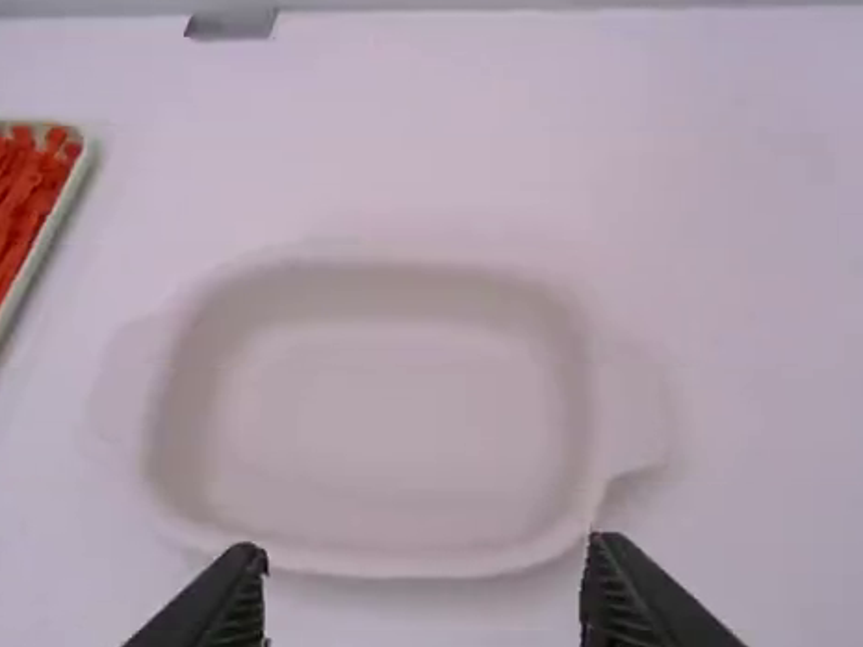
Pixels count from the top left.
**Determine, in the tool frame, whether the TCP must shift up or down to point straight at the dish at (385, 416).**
down

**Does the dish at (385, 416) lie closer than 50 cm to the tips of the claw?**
yes

